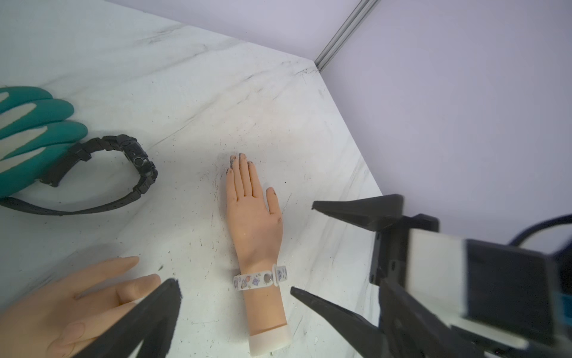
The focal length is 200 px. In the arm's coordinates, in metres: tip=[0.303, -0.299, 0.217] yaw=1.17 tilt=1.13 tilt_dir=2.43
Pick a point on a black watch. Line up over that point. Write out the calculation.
Black watch: at (124, 143)
Going straight down, the gripper lands at: (190, 305)
Offset right in the image ~ -0.113 m
Offset up in the image ~ 0.141 m
Image right, in the arm's axes = (cos(yaw), sin(yaw)) = (cos(1.17), sin(1.17)) = (0.390, 0.921)
Image up, in the arm's axes = (-sin(yaw), cos(yaw)) = (-0.921, 0.390)
Move = offset right * image right + offset up * image up = -0.113 * (0.390, 0.921) + 0.141 * (-0.921, 0.390) = (-0.174, -0.049) m
Goal = tip + move = (0.303, -0.299) + (-0.174, -0.049) = (0.129, -0.348) m
Distance to move = sqrt((-0.174)**2 + (-0.049)**2) = 0.181 m
Lined up to begin with (within 0.02 m)? 0.181 >= 0.02, so no
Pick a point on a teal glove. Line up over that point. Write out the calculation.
Teal glove: at (44, 142)
Going straight down, the gripper lands at: (190, 305)
Offset right in the image ~ -0.179 m
Offset up in the image ~ 0.132 m
Image right, in the arm's axes = (cos(yaw), sin(yaw)) = (cos(1.17), sin(1.17)) = (0.390, 0.921)
Image up, in the arm's axes = (-sin(yaw), cos(yaw)) = (-0.921, 0.390)
Move = offset right * image right + offset up * image up = -0.179 * (0.390, 0.921) + 0.132 * (-0.921, 0.390) = (-0.191, -0.113) m
Goal = tip + move = (0.303, -0.299) + (-0.191, -0.113) = (0.112, -0.412) m
Distance to move = sqrt((-0.191)**2 + (-0.113)**2) = 0.222 m
Lined up to begin with (within 0.02 m)? 0.222 >= 0.02, so no
